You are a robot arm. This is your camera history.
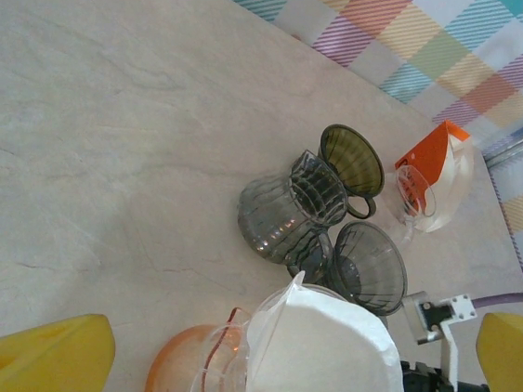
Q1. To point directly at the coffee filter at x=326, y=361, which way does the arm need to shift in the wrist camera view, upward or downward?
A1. Move the hand down.

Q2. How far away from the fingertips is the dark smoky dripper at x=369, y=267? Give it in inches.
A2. I estimate 13.6 inches.

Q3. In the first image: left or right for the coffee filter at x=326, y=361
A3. Going by the photo, right.

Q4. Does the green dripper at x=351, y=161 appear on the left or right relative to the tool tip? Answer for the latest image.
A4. Right.

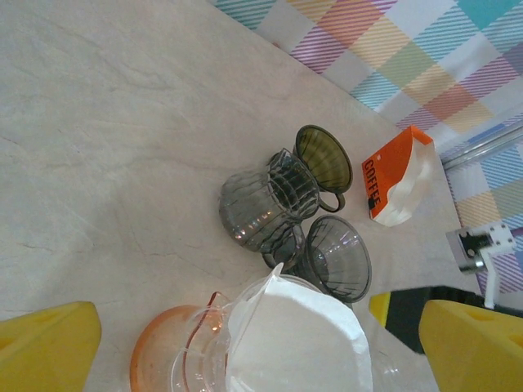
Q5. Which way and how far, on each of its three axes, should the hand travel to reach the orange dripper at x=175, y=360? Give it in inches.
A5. Head 3.1 inches left, 8.0 inches down and 5.5 inches forward.

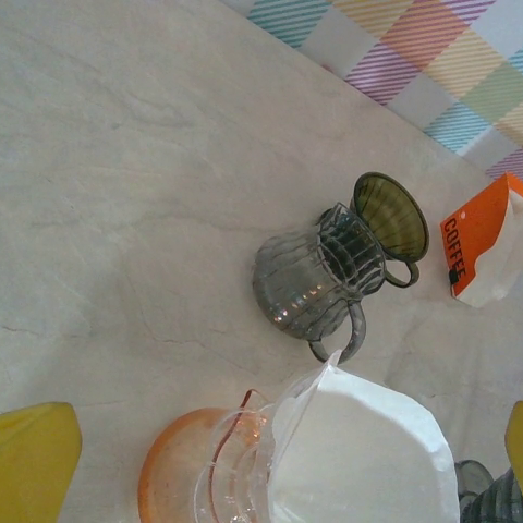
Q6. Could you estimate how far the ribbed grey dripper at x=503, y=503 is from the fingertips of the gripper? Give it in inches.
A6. Approximately 9.4 inches.

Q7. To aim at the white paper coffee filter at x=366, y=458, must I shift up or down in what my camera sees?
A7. Should be down.

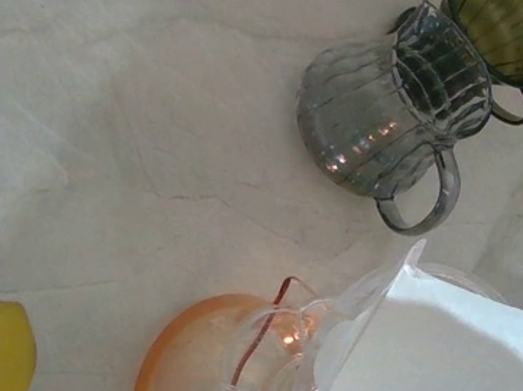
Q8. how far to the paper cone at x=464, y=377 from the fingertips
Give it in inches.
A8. It's 4.9 inches.

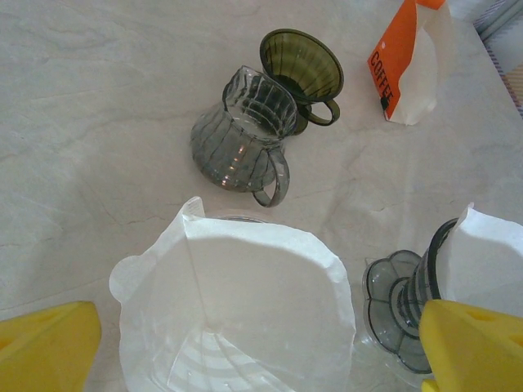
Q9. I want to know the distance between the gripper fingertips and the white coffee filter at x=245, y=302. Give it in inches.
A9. 4.0 inches, roughly.

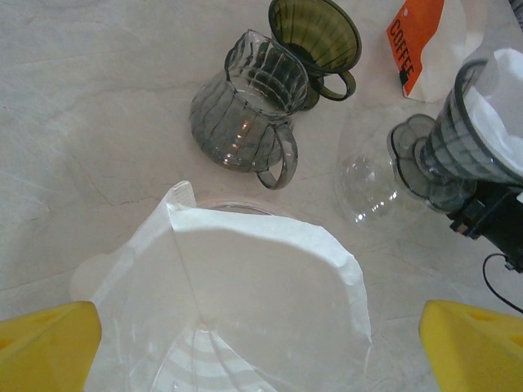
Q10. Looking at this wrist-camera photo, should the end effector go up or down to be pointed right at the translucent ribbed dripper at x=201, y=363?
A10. Shift down, then it points at the translucent ribbed dripper at x=201, y=363.

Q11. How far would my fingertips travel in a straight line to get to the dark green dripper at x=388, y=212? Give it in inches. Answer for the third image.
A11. Approximately 16.6 inches.

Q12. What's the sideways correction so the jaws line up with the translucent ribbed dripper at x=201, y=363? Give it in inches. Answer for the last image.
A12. Roughly 1.1 inches left.

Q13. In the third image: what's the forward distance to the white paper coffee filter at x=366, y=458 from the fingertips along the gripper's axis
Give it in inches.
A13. 3.4 inches in the pointing direction.

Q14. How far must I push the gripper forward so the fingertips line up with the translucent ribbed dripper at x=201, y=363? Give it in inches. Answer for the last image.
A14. Approx. 1.6 inches.

